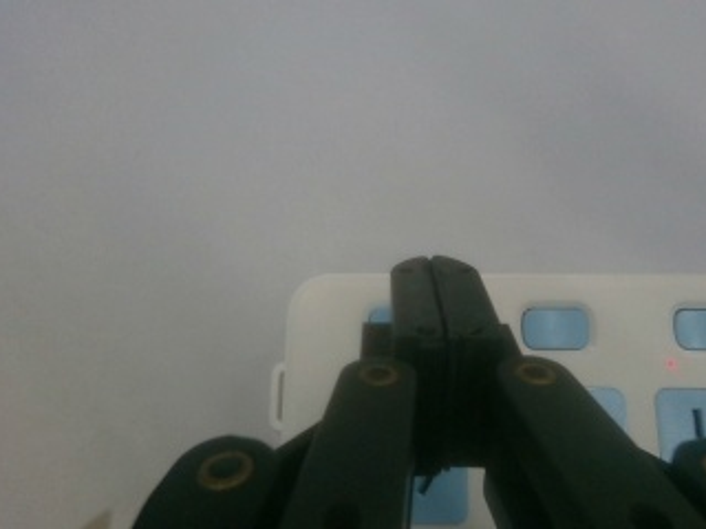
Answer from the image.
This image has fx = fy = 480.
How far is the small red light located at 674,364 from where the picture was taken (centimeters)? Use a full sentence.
In this image, the depth of the small red light located at 674,364 is roughly 12.3cm.
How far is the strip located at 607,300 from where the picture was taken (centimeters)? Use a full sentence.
In this image, the depth of the strip located at 607,300 is roughly 12.9cm.
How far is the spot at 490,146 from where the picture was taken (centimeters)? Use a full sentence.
In this image, the depth of the spot at 490,146 is roughly 17.3cm.
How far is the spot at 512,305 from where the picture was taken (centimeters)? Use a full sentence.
In this image, the depth of the spot at 512,305 is roughly 13.1cm.
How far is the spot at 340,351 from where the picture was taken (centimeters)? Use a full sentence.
In this image, the depth of the spot at 340,351 is roughly 13.3cm.
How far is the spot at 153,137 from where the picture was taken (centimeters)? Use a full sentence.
In this image, the depth of the spot at 153,137 is roughly 18.5cm.
